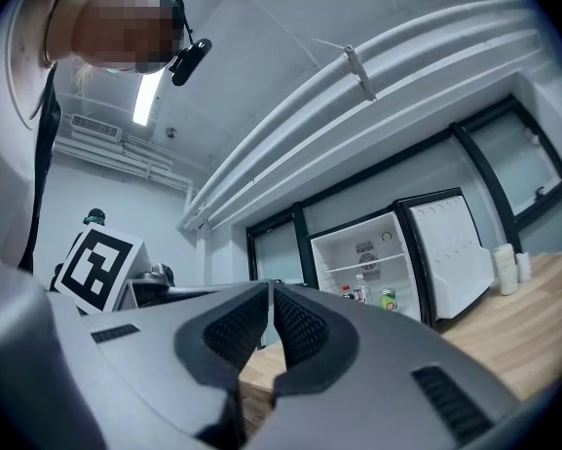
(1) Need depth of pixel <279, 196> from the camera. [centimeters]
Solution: 141.5 centimeters
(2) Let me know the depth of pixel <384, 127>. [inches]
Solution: 31.7 inches
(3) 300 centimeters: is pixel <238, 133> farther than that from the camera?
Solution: nope
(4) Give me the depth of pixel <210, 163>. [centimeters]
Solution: 250.6 centimeters
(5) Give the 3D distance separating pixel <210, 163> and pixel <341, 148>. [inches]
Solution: 95.6 inches
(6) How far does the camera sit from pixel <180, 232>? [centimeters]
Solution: 222.3 centimeters
